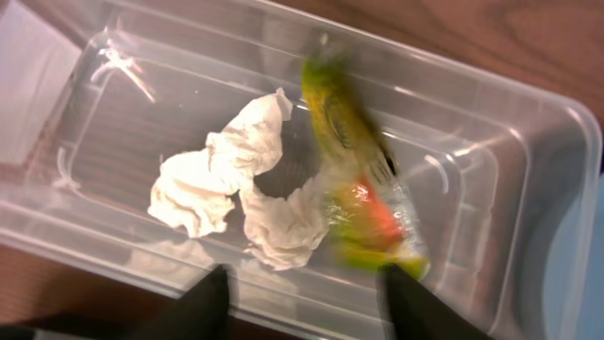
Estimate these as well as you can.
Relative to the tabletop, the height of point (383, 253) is 32 millimetres.
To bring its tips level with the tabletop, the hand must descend 134 millimetres.
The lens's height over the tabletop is 233 millimetres.
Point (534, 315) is 0 millimetres above the tabletop.
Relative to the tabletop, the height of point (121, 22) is 27 millimetres.
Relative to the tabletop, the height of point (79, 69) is 19 millimetres.
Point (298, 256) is 30 millimetres above the tabletop.
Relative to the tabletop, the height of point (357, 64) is 74 millimetres.
